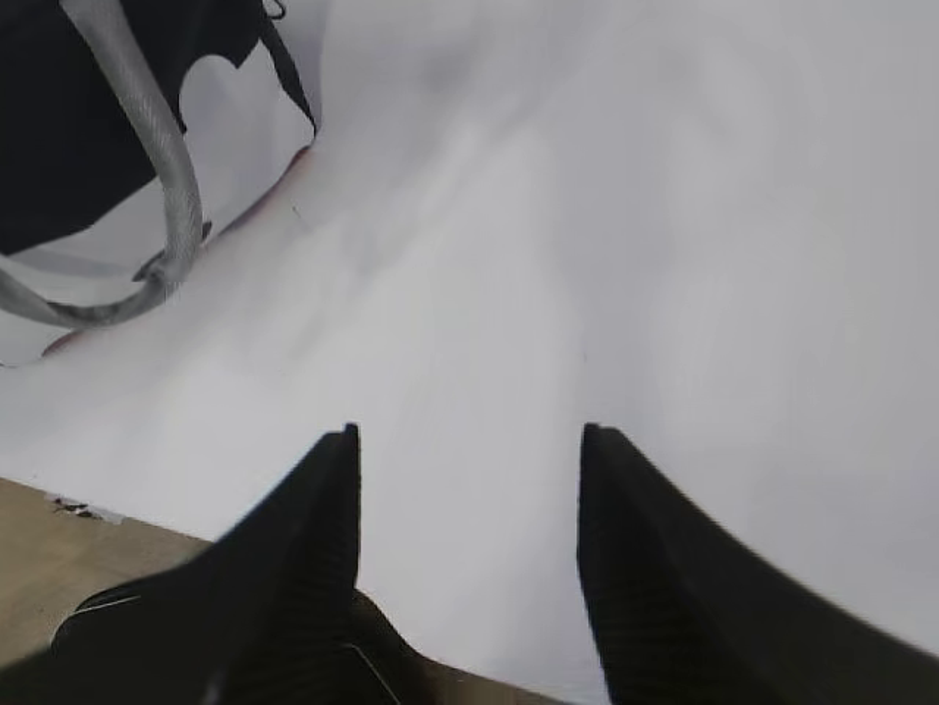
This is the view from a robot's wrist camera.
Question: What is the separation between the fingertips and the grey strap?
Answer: Around 22.7 centimeters

